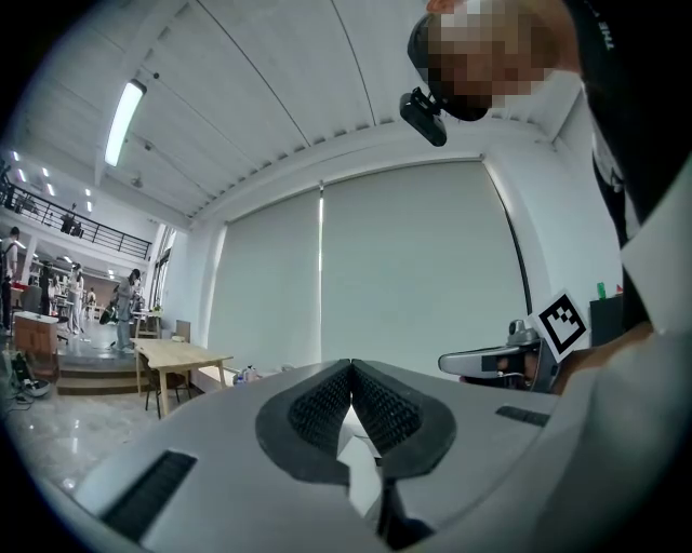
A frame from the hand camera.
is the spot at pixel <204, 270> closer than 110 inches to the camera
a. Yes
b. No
a
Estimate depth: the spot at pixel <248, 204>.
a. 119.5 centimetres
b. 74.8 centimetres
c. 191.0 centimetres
c
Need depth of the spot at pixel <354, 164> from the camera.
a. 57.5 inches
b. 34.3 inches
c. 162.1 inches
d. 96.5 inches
a
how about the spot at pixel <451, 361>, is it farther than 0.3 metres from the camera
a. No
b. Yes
a
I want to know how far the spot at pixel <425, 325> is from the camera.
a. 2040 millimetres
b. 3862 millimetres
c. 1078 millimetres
c
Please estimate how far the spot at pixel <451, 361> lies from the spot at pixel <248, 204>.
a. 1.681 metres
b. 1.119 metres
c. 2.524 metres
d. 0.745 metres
c
